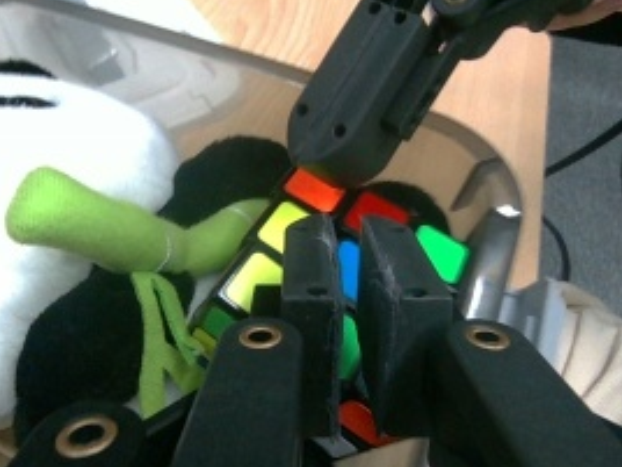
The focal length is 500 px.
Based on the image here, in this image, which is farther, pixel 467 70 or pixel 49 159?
pixel 467 70

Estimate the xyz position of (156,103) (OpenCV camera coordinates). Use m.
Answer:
(-0.060, -0.050, 0.192)

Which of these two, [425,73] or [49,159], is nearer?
[425,73]

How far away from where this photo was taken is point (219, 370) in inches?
2.53

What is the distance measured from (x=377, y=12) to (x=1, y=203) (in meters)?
0.111

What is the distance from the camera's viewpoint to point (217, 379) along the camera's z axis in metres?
0.062

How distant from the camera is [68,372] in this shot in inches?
5.02

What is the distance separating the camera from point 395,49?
0.344ft

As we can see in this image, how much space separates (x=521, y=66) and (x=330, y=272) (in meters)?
0.380

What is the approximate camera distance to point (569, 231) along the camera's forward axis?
1086mm

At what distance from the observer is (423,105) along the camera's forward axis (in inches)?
4.52

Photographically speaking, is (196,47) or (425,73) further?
(196,47)

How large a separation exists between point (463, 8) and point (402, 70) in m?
0.016

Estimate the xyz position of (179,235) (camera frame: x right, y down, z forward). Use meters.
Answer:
(-0.036, 0.001, 0.138)

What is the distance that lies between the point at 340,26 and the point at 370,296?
378 millimetres

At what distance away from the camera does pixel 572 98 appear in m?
1.283

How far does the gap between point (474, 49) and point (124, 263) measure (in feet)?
0.316

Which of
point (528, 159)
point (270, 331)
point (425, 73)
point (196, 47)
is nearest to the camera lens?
point (270, 331)

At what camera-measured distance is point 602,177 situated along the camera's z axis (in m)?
1.177

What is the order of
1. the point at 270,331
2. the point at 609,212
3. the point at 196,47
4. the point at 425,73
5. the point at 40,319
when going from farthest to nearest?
the point at 609,212, the point at 196,47, the point at 40,319, the point at 425,73, the point at 270,331

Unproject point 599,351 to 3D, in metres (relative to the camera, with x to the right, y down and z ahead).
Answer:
(0.195, 0.080, 0.344)

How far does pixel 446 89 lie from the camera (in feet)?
1.239
